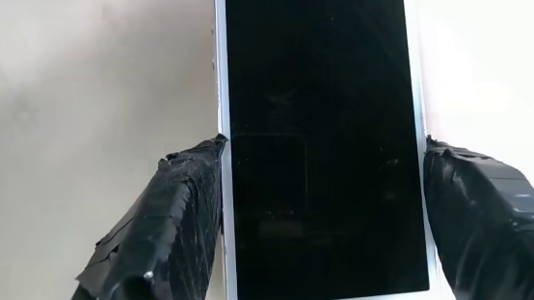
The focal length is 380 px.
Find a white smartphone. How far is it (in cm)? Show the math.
Location: (333, 277)
Endpoints: (228, 143), (424, 134)
Apparent size = √((424 - 228)² + (143 - 134)²) = 196 px
Physical size ≈ 5.1 cm
Distance from the camera = focal length × physical size / apparent size = 380 × 5.1 / 196 = 9.9 cm
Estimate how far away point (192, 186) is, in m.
0.072
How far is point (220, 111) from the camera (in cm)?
10.0
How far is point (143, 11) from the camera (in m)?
0.122
